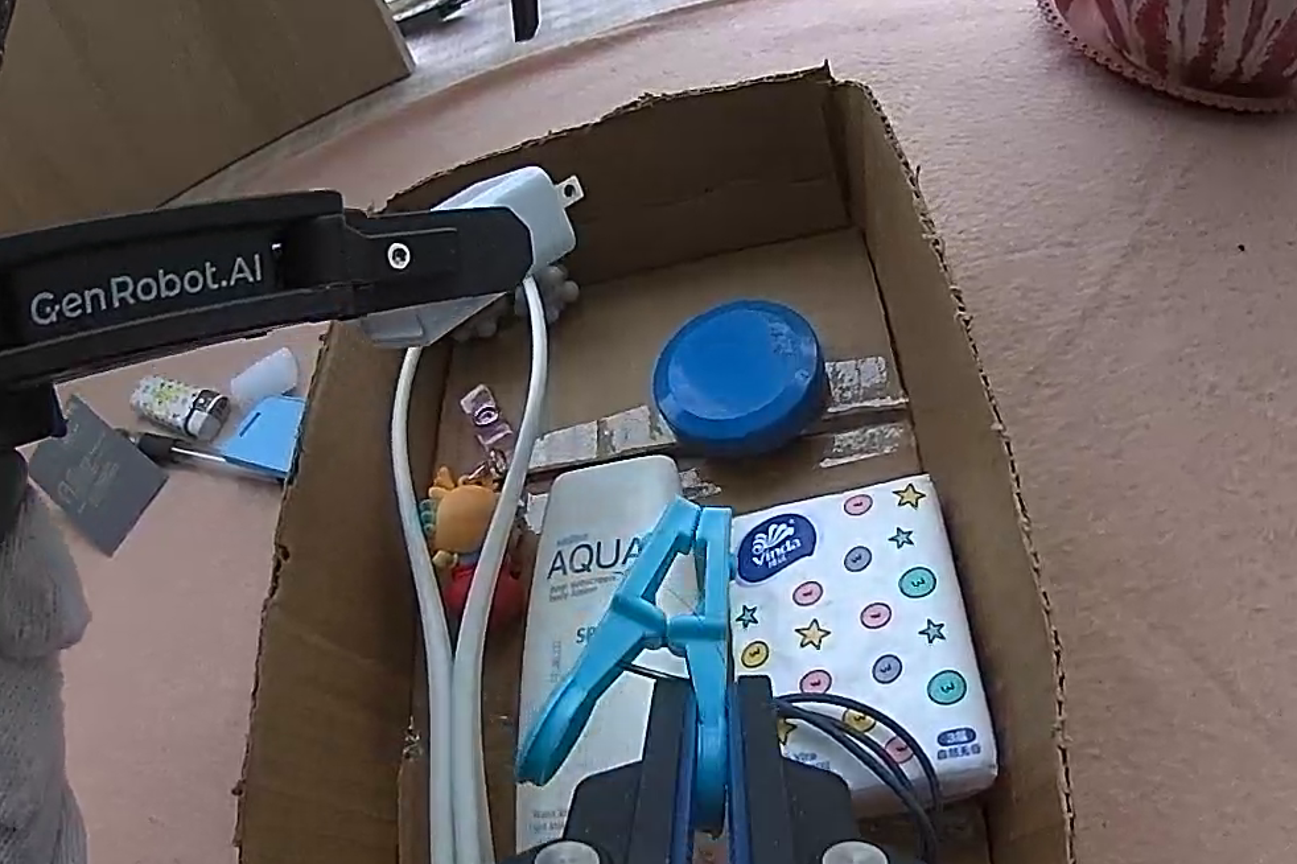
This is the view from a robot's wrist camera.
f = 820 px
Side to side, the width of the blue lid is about 50 millimeters.
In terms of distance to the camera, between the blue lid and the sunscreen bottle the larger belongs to the blue lid.
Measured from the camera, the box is 194 millimeters away.
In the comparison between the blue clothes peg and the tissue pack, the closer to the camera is the blue clothes peg.
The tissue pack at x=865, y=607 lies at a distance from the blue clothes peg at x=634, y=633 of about 69 millimeters.
